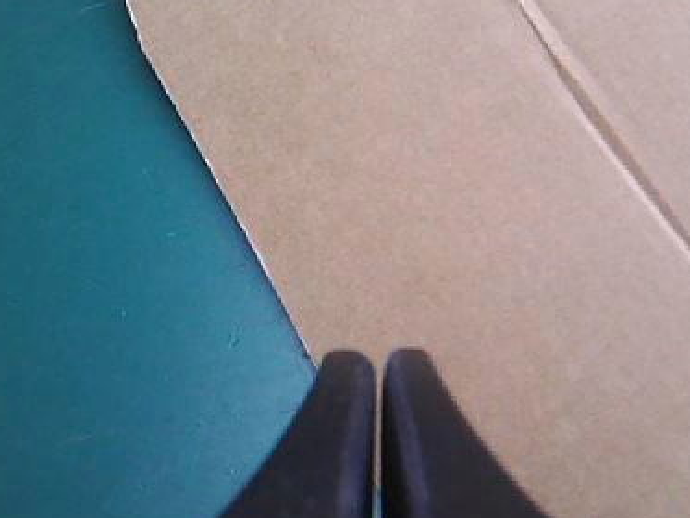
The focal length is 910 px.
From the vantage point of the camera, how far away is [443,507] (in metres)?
0.08

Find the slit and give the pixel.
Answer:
(568, 71)

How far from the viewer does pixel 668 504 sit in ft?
0.74

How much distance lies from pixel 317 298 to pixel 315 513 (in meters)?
0.17

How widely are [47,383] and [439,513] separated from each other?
193 mm

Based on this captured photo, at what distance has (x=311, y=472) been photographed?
89 millimetres

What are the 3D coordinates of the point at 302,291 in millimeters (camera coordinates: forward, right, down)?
(252, -12, 9)

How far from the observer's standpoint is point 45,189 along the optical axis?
269 mm

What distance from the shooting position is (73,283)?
0.26m

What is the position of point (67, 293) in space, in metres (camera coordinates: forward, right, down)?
(0.260, -0.078, 0.009)

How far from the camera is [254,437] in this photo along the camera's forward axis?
245mm

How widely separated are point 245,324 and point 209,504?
4.6 cm

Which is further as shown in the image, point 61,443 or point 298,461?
point 61,443

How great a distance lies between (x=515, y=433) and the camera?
0.23 m

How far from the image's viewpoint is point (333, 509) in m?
0.08

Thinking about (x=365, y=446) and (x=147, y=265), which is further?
(x=147, y=265)

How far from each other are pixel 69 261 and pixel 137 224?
2.1 cm
